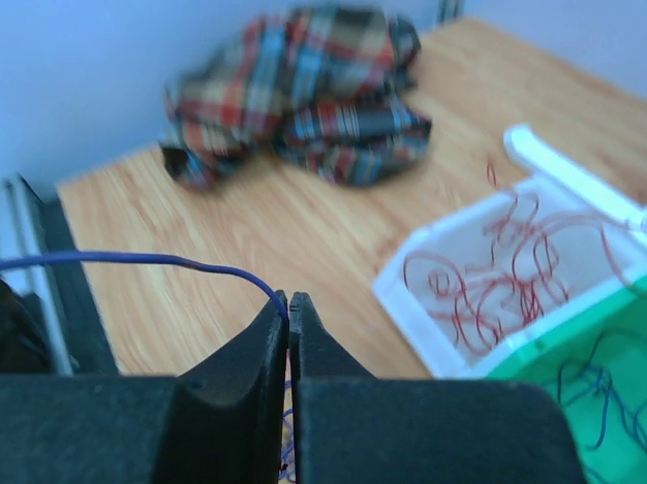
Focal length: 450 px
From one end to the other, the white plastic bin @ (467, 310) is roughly 18 cm.
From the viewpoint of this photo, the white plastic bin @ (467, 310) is 40 cm away.
